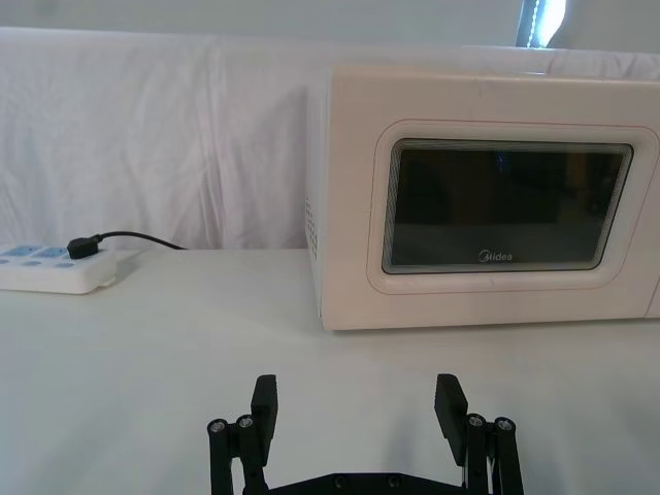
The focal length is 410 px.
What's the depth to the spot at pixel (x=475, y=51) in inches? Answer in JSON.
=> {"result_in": 24.9}
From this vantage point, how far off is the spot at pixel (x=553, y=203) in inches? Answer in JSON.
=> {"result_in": 14.9}
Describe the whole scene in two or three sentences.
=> A pale Midea microwave with a dark glass window stands on the right of a white surface, with white cloth hanging behind it. On the left is a white power strip with a black plug and cable. The two black jaws of a gripper are open at the bottom of the view, with nothing between them but the bare surface.
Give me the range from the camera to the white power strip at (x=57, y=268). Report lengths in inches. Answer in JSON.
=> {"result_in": 18.4}
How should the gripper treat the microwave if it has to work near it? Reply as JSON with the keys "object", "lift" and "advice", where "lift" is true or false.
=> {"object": "microwave", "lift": false, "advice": "It is too wide for the jaws, so leave it in place and avoid knocking its glass window."}
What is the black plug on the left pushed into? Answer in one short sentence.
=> The black plug is pushed into a white power strip.
